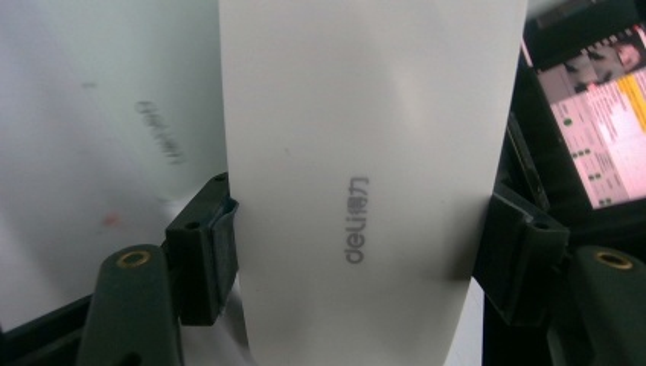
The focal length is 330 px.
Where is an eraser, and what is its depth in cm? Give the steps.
Location: (366, 174)
Edges: (230, 183), (494, 183)
Apparent size = 494 - 230 = 264 px
Real size ≈ 6.5 cm
Distance = focal length × real size / apparent size = 330 × 6.5 / 264 = 8.1 cm
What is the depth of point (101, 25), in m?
0.106
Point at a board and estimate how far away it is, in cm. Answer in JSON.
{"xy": [98, 153], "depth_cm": 10.0}
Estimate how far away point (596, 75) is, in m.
1.222
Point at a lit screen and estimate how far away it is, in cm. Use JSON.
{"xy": [594, 115], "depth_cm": 121.7}
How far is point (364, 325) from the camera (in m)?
0.093
